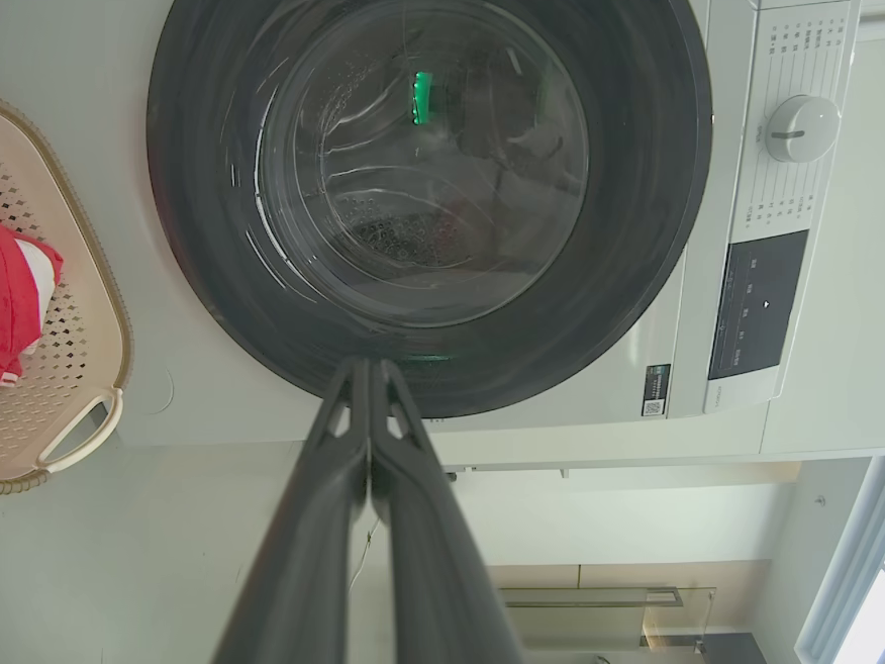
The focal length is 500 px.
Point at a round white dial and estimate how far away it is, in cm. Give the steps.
Location: (801, 127)
Opposite edges: (767, 125), (837, 133)
Apparent span = sqrt((837 - 767)**2 + (133 - 125)**2) = 70 px
Real span ~ 5.2 cm
Distance from the camera = focal length * real span / apparent span = 500 * 5.2 / 70 = 37.1 cm
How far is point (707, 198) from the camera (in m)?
0.401
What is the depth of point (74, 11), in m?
0.403
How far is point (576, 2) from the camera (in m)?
0.361
